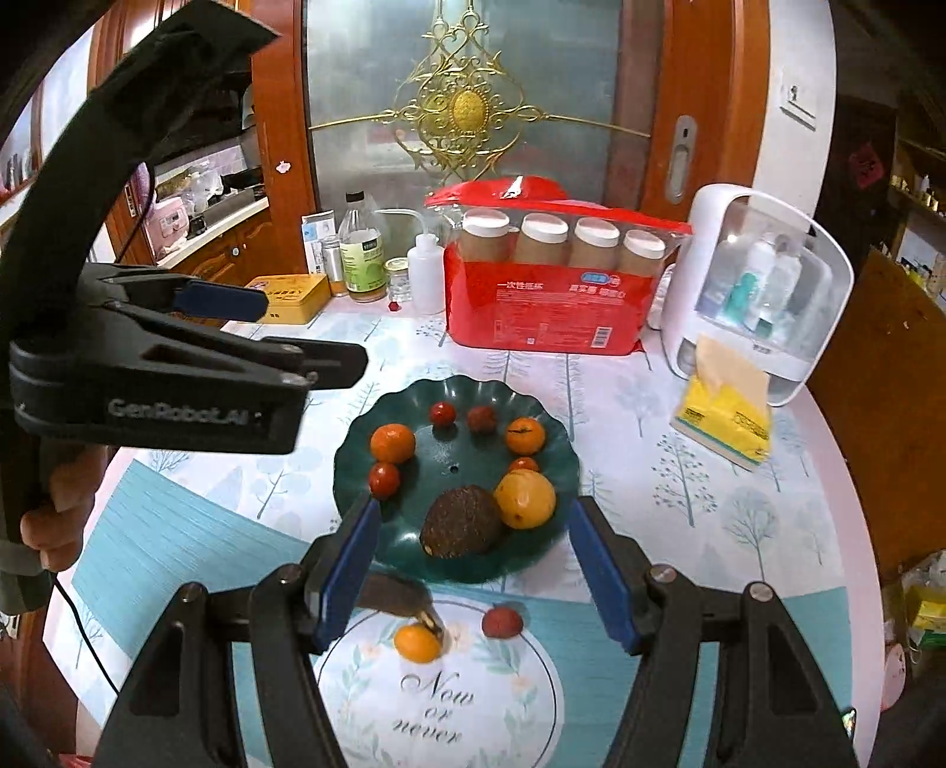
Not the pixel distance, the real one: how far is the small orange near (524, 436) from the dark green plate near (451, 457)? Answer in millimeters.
79 mm.
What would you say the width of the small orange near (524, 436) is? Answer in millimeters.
40 mm.
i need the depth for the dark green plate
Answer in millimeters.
376 mm.
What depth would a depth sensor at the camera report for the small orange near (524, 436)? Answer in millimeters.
360 mm.
